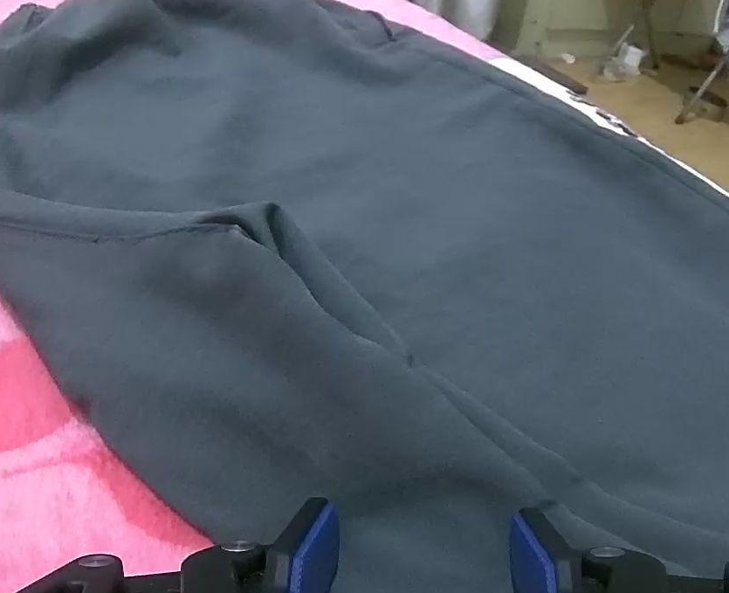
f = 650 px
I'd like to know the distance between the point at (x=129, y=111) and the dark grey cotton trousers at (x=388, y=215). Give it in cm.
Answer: 12.8 cm
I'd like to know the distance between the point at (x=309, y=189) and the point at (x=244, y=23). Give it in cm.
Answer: 14.5 cm
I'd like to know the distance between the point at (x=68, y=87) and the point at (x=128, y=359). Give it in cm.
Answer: 18.2 cm
